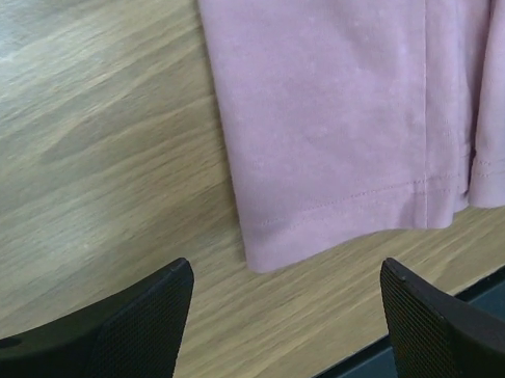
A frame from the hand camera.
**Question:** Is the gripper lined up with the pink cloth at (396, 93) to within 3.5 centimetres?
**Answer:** Nope

